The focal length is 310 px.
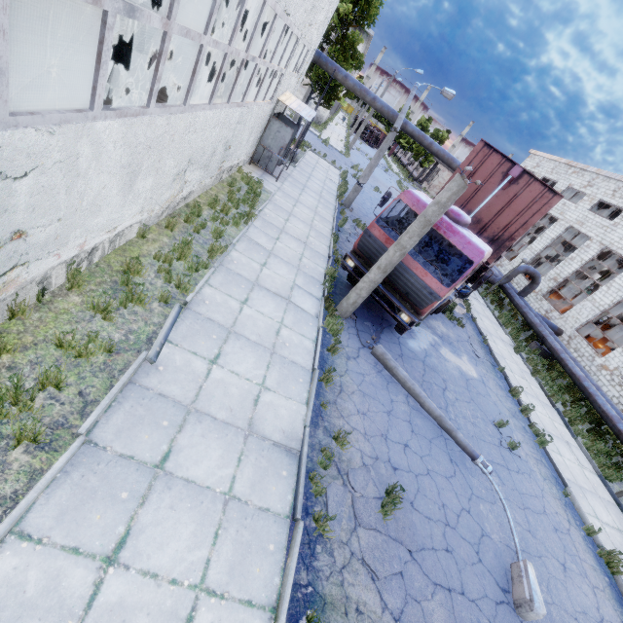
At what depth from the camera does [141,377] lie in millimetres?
4824

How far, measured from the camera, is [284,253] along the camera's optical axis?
10.3 meters

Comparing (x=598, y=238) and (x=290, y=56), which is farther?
(x=598, y=238)

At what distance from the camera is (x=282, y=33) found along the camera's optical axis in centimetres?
933

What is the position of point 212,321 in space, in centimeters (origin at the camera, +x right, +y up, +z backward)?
(-204, -21, -643)

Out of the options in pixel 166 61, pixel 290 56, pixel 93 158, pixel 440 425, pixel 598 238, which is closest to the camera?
pixel 93 158

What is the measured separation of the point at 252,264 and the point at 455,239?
5.46 metres

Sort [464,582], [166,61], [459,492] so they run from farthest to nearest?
[166,61] > [459,492] > [464,582]

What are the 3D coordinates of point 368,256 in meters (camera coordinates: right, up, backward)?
(1.65, 1.59, -9.03)

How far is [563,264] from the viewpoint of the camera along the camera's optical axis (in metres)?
24.9

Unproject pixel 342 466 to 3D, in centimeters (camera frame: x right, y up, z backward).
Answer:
(56, -282, -566)

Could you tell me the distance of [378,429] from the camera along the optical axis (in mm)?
6836

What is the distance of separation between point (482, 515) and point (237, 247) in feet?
28.9

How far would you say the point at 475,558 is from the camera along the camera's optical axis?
584cm

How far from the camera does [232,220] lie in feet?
30.9

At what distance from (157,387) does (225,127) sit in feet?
24.6

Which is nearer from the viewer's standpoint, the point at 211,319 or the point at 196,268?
the point at 211,319

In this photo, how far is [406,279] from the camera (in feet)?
27.9

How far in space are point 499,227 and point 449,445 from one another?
7.24 m

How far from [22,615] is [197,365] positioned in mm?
3293

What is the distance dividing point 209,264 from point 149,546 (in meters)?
5.45

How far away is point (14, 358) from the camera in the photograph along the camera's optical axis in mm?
4086

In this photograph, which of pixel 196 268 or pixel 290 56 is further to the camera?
pixel 290 56
